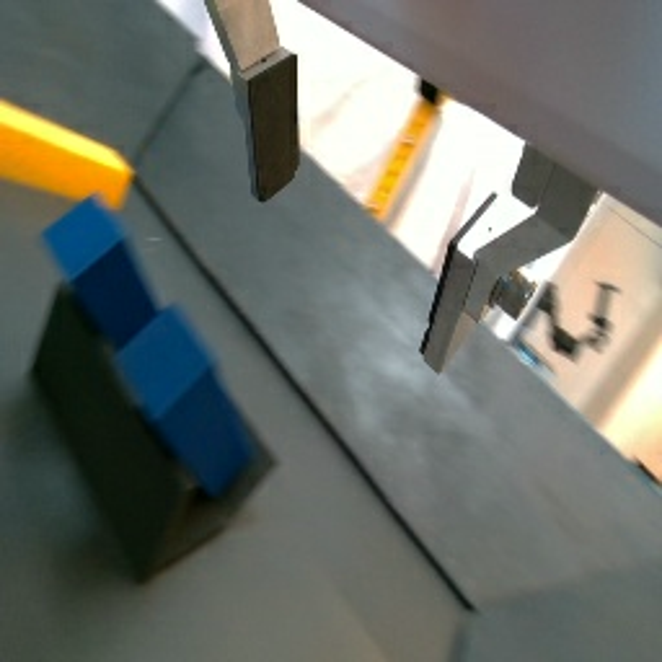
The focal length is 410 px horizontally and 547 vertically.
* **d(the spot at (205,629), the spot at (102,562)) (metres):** 0.05
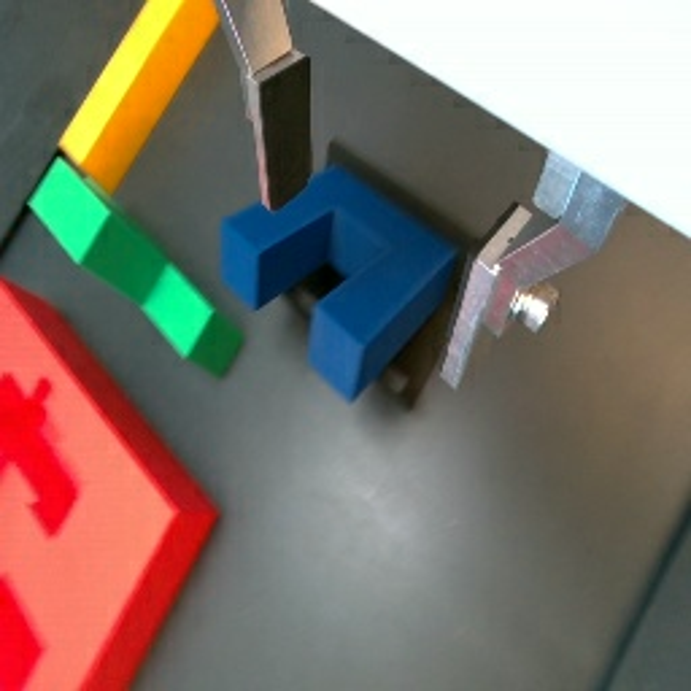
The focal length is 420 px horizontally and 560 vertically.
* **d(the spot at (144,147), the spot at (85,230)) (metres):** 0.17
